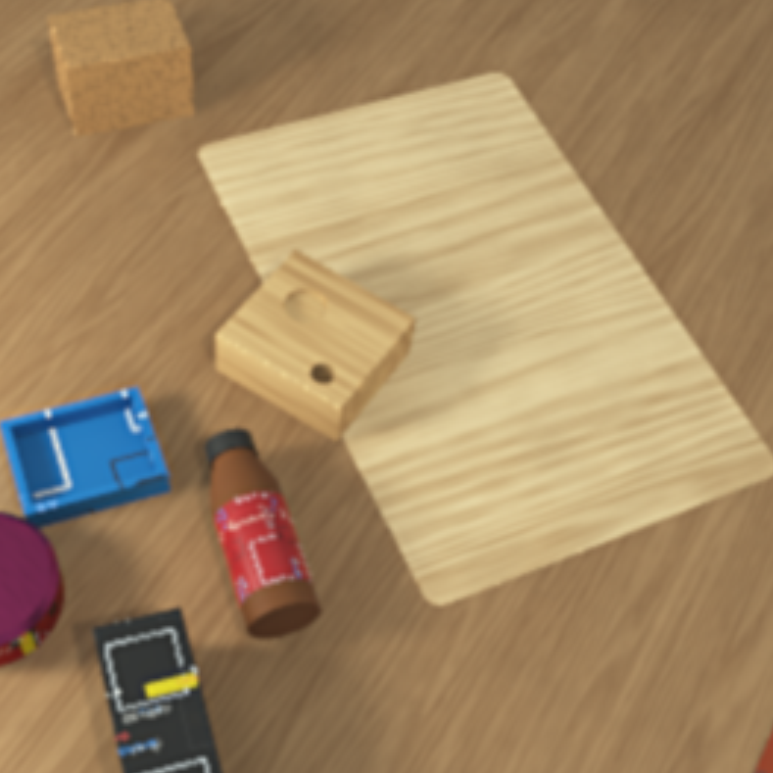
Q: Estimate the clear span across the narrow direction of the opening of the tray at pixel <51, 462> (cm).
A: 5.7 cm
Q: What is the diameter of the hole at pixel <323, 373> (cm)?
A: 1.6 cm
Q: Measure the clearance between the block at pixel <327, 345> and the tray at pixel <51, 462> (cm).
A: 5.5 cm
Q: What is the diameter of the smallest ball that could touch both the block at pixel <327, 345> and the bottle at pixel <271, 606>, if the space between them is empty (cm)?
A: 4.0 cm
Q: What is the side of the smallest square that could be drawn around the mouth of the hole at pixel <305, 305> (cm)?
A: 2.8 cm
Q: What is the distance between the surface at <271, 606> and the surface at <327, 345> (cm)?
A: 18.3 cm
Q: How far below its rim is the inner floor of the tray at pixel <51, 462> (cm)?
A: 1.4 cm
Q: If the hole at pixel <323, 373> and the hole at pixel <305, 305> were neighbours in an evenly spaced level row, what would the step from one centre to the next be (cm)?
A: 5.4 cm
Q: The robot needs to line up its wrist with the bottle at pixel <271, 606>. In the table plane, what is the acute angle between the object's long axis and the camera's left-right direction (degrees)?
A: 71 degrees
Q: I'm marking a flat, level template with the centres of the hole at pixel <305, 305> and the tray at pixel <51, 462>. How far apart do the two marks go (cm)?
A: 16.5 cm
